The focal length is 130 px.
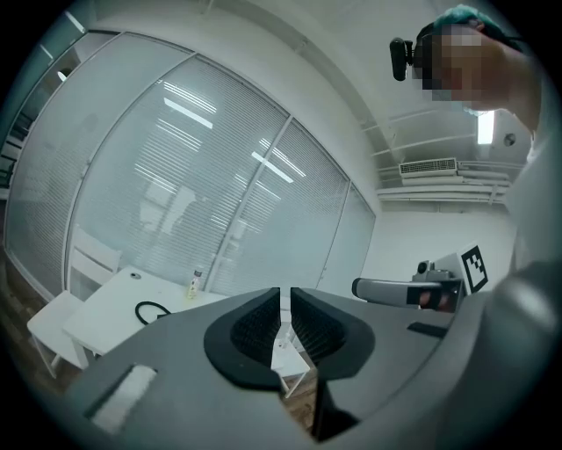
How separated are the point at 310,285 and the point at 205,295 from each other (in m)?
1.032

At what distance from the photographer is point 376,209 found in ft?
7.152

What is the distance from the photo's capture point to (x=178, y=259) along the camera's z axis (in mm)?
715

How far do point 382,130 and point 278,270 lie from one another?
2556 millimetres

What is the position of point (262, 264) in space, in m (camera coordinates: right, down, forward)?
(-0.159, 0.320, 1.037)

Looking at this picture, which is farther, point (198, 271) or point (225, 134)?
point (225, 134)

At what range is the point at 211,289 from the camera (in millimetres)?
826

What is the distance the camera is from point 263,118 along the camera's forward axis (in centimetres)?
96.1

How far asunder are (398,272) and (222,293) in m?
2.579

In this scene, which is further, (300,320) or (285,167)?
(285,167)

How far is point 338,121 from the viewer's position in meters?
1.512

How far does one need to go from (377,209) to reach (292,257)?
207.2 centimetres

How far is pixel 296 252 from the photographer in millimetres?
1216

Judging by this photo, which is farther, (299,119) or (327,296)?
(299,119)

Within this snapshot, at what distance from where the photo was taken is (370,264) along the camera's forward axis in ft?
6.794

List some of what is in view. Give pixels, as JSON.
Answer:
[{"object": "table", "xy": [105, 312]}]

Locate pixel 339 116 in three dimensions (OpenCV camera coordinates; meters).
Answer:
(0.836, -1.574, 1.523)

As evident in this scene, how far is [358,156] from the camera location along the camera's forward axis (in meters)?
1.788
